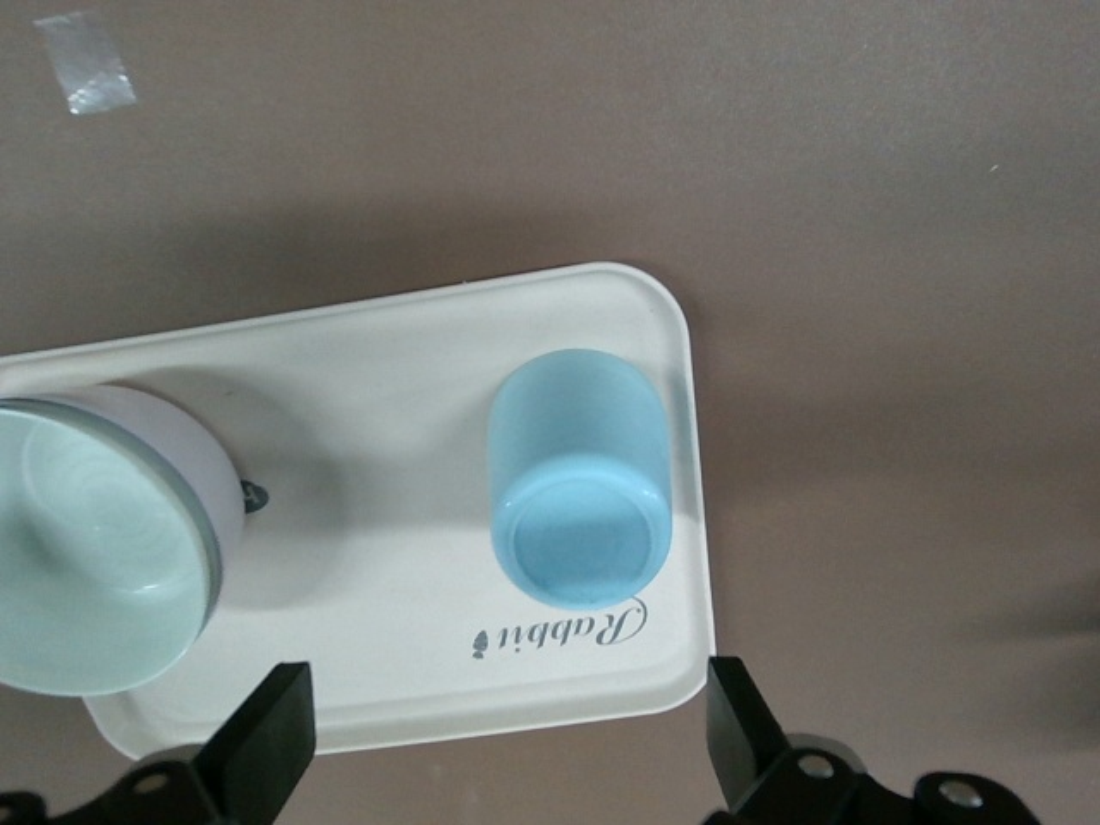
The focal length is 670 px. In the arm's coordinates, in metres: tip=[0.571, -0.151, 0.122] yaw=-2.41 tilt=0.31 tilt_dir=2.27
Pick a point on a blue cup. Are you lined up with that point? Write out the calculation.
Blue cup: at (574, 495)
Spot straight below the gripper: (522, 571)
Offset right in the picture ≈ 0.016 m
Offset up in the picture ≈ 0.025 m
Picture right, in the arm's axes = (cos(yaw), sin(yaw)) = (cos(-2.41), sin(-2.41)) = (-0.744, -0.668)
Picture up, in the arm's axes = (-sin(yaw), cos(yaw)) = (0.668, -0.744)
Move = offset right × picture right + offset up × picture up = 0.016 × (-0.744, -0.668) + 0.025 × (0.668, -0.744) = (0.005, -0.029) m
Target = tip + move = (0.571, -0.151) + (0.005, -0.029) = (0.576, -0.180) m
Length of the move = √(0.005² + (-0.029)²) = 0.029 m
Lined up (within 0.02 m)? 0.029 ≥ 0.02, so no
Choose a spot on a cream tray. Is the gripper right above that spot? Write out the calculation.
Cream tray: at (394, 351)
Spot straight below the gripper: (522, 571)
Offset right in the picture ≈ -0.055 m
Offset up in the picture ≈ 0.043 m
Picture right, in the arm's axes = (cos(yaw), sin(yaw)) = (cos(-2.41), sin(-2.41)) = (-0.744, -0.668)
Picture up, in the arm's axes = (-sin(yaw), cos(yaw)) = (0.668, -0.744)
Move = offset right × picture right + offset up × picture up = -0.055 × (-0.744, -0.668) + 0.043 × (0.668, -0.744) = (0.070, 0.005) m
Target = tip + move = (0.571, -0.151) + (0.070, 0.005) = (0.641, -0.146) m
Length of the move = √(0.070² + 0.005²) = 0.070 m
Lined up (within 0.02 m)? 0.070 ≥ 0.02, so no
